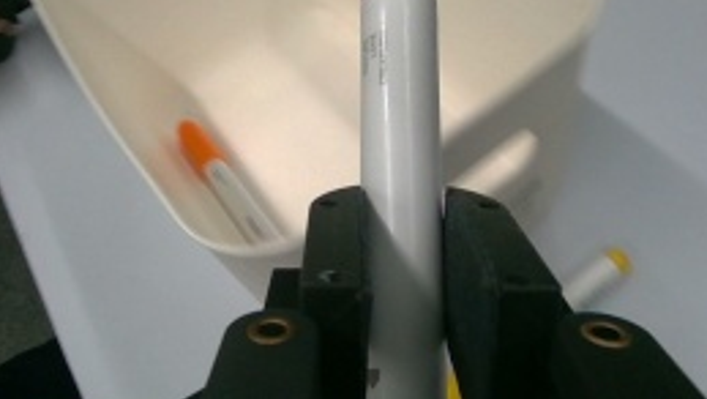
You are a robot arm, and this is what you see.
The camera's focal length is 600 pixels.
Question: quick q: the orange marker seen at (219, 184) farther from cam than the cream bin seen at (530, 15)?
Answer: Yes.

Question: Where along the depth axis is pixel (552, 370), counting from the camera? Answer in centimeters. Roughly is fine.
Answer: About 7 cm.

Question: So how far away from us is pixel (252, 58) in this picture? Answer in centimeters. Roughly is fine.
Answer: About 43 cm.

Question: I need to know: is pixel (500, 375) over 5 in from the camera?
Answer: No.

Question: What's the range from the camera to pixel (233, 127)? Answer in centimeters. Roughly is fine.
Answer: About 40 cm.

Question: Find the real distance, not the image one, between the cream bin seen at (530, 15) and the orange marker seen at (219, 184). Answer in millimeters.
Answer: About 201 mm.

